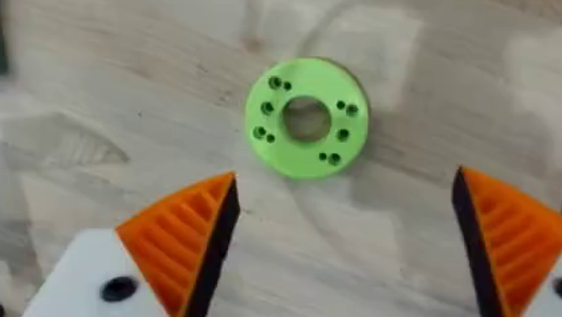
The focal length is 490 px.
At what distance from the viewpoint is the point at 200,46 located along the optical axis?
37.0cm

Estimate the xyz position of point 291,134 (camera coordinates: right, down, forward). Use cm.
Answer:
(0.8, -1.7, 36.3)

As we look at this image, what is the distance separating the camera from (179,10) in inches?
14.41

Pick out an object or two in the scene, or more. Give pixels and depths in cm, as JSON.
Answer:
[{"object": "green disc", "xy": [306, 118], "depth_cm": 36.4}]

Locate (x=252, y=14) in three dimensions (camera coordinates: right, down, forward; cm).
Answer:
(-1.9, -10.3, 35.6)

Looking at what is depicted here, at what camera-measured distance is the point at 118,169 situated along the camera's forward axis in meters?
0.408

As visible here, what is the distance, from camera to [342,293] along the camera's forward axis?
0.401 m

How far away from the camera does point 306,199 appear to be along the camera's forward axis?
15.17 inches

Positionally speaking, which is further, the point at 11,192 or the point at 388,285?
the point at 11,192

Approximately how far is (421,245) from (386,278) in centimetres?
4.1

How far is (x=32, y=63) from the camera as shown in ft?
1.306

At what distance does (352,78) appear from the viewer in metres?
0.336

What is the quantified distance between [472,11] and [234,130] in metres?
0.193

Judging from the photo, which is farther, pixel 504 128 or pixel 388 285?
pixel 388 285

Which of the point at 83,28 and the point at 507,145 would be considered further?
the point at 83,28

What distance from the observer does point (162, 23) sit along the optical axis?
0.371 m

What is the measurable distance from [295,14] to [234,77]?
0.065 m

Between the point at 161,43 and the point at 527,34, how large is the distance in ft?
0.860
